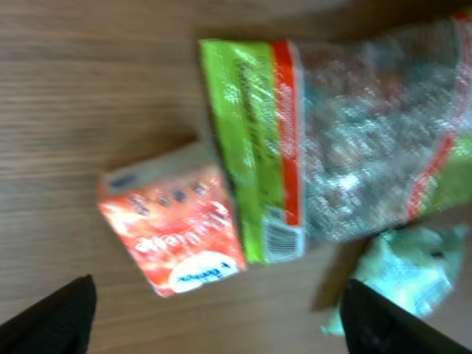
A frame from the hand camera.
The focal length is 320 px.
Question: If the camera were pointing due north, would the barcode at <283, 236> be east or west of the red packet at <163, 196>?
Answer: east

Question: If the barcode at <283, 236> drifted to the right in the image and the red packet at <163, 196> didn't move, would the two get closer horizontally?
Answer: no

